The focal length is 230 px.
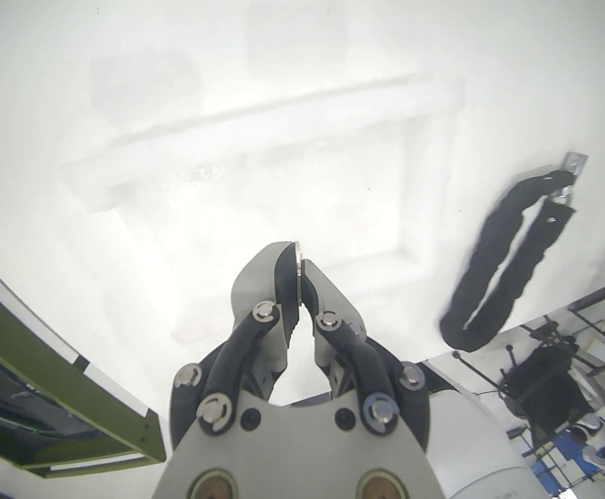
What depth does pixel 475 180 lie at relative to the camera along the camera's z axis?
0.727 ft

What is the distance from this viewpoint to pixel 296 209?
20.6cm

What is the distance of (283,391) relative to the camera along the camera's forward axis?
14.16 inches

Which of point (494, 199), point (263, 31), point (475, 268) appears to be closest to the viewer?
point (263, 31)

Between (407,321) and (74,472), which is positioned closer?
(407,321)

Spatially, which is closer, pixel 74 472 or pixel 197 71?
pixel 197 71

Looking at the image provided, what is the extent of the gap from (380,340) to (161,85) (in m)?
0.37

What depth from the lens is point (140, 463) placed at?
1.442ft

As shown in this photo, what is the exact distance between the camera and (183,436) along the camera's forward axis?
0.06m

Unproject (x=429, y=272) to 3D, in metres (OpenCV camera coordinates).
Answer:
(0.162, 0.016, 0.275)

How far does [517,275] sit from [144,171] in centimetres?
43.0

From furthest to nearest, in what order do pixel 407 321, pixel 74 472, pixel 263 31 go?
pixel 74 472 > pixel 407 321 > pixel 263 31

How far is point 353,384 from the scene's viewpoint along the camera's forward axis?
71mm

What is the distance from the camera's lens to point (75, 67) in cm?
13.3

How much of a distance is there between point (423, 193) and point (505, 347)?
249.8 cm

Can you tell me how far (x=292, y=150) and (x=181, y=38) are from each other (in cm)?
10.2

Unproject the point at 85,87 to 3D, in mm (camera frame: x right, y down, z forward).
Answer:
(-146, -118, 140)

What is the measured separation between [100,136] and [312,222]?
17.8 centimetres

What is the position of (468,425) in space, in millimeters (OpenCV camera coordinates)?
(355, 350, 440)

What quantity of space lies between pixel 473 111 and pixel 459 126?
0.055 feet

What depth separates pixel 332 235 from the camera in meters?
0.23

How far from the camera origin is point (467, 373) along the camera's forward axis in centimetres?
198.5
